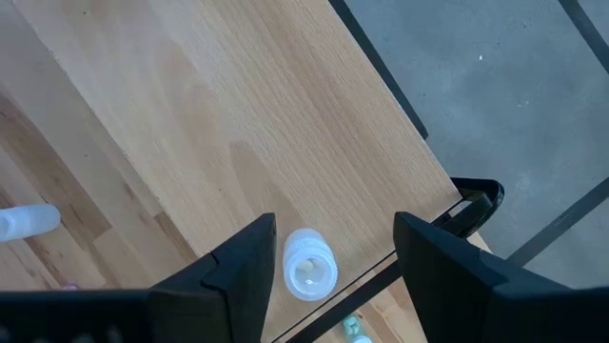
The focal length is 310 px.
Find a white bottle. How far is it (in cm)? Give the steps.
Pixel: (26, 220)
Opposite edges: (26, 206), (31, 235)
Size in pixels = sqrt((31 - 26)^2 + (235 - 206)^2) = 29 px
True size ≈ 3.1 cm
Distance = focal length * true size / size in pixels = 310 * 3.1 / 29 = 33.1 cm
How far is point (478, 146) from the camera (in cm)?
125.9
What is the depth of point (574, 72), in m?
1.311
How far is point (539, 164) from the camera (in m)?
1.287
